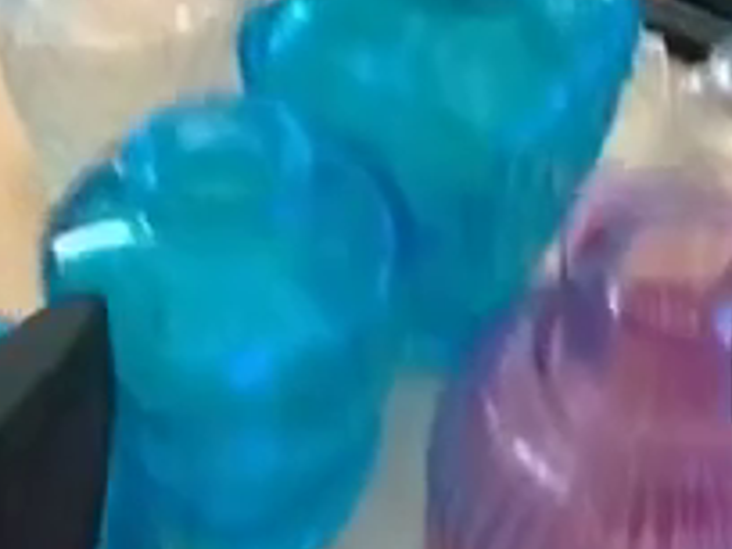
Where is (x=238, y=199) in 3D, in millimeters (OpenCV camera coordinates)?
(-23, -14, 210)

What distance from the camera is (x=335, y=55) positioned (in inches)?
9.13

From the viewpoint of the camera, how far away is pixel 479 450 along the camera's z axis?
0.167 m

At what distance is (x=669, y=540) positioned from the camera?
0.504ft

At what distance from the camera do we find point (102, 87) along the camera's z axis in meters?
0.273

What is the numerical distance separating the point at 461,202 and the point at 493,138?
0.60 inches

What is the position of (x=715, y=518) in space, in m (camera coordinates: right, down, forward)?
(0.044, 0.031, 0.153)

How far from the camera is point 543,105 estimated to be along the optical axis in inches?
8.95

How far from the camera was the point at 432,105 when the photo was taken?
0.736 feet

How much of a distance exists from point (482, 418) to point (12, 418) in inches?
3.89

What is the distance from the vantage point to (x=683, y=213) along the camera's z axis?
6.27 inches

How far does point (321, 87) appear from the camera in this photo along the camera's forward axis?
9.19 inches

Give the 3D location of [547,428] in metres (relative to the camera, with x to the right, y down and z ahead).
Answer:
(0.024, 0.020, 0.158)

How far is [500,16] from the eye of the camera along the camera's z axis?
0.225 m
